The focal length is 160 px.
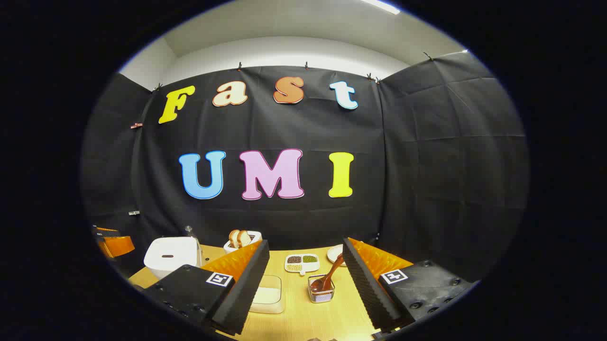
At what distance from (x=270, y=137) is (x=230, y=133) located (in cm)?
24.3

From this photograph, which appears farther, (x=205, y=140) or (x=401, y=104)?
(x=401, y=104)

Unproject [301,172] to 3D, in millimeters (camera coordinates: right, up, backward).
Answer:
(-16, 15, -888)

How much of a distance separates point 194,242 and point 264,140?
2.326 feet

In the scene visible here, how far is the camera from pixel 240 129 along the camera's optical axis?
0.812 m

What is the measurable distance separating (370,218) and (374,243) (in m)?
0.281

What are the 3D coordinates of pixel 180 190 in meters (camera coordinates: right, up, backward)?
(-0.772, -0.115, -0.719)

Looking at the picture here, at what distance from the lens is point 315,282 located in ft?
1.239

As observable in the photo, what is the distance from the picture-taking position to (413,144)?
80.4 cm

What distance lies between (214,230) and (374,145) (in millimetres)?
1269

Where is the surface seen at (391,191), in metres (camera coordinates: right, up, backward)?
(0.628, -0.140, -0.963)

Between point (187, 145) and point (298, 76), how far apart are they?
923 millimetres

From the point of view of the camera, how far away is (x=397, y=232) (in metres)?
0.858

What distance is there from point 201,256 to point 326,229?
2.459 ft

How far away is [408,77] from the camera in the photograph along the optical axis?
733 mm

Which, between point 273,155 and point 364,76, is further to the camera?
point 364,76

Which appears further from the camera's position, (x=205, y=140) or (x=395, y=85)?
(x=395, y=85)

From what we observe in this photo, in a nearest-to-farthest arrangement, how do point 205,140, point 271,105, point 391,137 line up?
point 205,140 < point 271,105 < point 391,137

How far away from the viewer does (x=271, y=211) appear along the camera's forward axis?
0.850m

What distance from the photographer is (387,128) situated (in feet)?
3.296

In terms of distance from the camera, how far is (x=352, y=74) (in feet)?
3.305

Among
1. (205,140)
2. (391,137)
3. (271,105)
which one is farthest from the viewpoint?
(391,137)

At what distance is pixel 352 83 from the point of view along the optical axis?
1.003 meters
